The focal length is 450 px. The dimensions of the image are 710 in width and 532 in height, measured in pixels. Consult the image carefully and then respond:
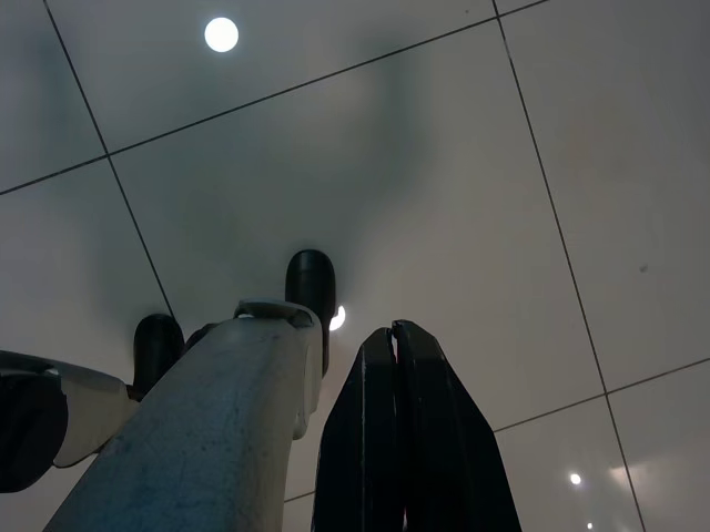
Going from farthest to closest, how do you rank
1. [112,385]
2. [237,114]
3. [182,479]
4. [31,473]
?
1. [237,114]
2. [112,385]
3. [31,473]
4. [182,479]

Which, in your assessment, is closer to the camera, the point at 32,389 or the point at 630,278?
the point at 32,389

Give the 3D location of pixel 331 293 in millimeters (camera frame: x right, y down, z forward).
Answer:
(-34, 46, 627)

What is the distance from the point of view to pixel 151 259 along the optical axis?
0.63 meters

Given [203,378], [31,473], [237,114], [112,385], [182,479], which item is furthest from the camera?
[237,114]

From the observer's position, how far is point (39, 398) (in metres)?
0.35

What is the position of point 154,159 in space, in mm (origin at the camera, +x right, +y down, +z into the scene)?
(-275, -139, 616)

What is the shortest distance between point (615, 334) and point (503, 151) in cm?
32.2

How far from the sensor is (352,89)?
0.61 m

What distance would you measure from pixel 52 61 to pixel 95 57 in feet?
0.19

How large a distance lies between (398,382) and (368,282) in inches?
22.00

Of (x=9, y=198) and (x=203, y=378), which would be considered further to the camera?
(x=9, y=198)

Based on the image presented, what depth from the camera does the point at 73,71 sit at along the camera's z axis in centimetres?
60.2

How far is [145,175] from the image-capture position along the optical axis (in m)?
0.62

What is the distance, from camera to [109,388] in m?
0.44

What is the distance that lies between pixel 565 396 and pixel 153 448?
67.9 cm

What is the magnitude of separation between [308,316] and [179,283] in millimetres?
357

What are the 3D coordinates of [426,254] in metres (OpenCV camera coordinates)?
(0.101, -0.009, 0.642)

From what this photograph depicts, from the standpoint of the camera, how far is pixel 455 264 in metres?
0.65

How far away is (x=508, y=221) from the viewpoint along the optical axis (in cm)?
64.1

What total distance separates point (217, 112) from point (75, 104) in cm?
19.2

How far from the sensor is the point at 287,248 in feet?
2.08

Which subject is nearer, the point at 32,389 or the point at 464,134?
the point at 32,389
